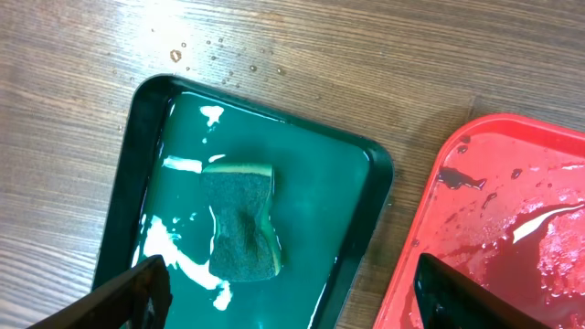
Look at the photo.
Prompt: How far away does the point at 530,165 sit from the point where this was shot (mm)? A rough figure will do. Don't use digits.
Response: Two hundred thirty-four millimetres.

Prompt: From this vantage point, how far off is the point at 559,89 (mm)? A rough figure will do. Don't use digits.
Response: Two hundred twenty-eight millimetres.

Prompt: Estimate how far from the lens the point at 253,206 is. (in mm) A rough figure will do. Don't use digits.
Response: Two hundred twenty-two millimetres.

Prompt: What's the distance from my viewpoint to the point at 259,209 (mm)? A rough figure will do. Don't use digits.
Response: Two hundred twenty-four millimetres.

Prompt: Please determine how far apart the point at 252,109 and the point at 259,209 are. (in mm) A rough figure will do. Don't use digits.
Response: Seventy-nine millimetres.

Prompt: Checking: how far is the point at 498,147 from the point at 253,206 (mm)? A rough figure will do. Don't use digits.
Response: One hundred ninety-eight millimetres.

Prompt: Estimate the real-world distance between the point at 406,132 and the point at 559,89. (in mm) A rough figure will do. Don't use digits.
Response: One hundred twenty-one millimetres.

